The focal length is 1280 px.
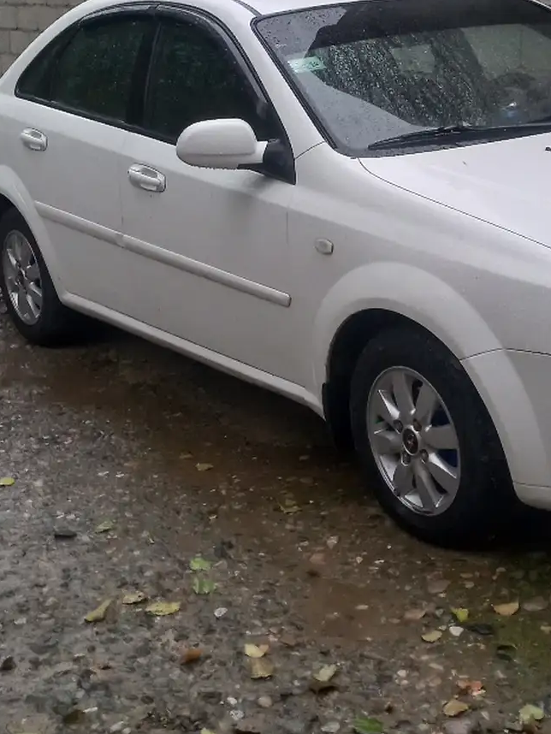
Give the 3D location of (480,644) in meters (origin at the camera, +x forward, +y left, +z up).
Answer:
(3.24, -0.51, -0.69)

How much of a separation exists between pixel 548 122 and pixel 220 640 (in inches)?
73.8

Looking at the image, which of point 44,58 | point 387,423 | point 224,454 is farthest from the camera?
point 44,58

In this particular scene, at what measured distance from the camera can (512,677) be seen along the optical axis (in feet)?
10.2

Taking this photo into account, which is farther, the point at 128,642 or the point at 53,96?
the point at 53,96

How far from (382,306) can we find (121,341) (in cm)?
247

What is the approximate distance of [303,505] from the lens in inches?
161

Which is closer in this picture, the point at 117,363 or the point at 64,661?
the point at 64,661

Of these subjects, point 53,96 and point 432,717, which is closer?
point 432,717

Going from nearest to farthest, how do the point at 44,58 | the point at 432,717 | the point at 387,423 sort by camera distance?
1. the point at 432,717
2. the point at 387,423
3. the point at 44,58

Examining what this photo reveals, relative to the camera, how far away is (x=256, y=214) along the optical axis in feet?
13.2

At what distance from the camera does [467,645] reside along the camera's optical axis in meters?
3.24

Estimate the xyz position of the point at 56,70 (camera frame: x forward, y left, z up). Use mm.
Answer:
(5365, 897, 1228)

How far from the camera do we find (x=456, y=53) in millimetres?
4224

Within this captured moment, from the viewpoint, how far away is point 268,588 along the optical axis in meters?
3.61

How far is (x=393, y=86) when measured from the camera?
4044 millimetres

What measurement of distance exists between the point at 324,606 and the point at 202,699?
0.48 m

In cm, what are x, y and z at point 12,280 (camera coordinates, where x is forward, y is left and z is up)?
(583, 115, 39)

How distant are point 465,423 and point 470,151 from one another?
2.81ft

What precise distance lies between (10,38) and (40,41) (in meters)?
7.31

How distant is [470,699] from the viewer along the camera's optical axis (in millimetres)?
3036

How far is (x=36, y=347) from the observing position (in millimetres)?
5827

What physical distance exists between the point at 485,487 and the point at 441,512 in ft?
0.67
